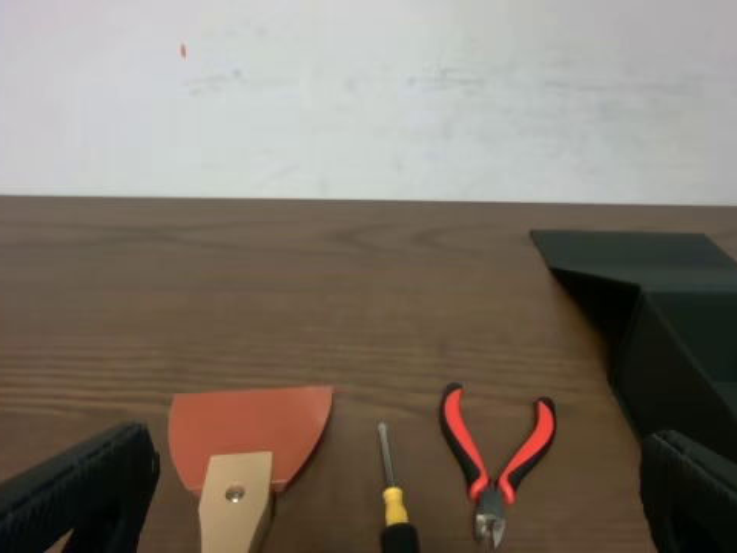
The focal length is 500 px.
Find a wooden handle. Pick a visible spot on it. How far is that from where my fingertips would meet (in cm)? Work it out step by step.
Where the fingertips would meet: pixel (397, 454), depth ≈ 9.5 cm
Wooden handle: pixel (235, 496), depth ≈ 25.7 cm
Forward = object depth − fingertip depth = 25.7 − 9.5 = 16.2 cm
Right of the fingertips ≈ -8.5 cm
Down from the fingertips ≈ 8.0 cm
Total distance = √(forward² + right² + down²) = √(16.2² + (-8.5)² + 8.0²) = 20.0 cm
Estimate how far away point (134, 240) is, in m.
0.530
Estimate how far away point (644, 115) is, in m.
0.619
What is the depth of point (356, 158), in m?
0.638
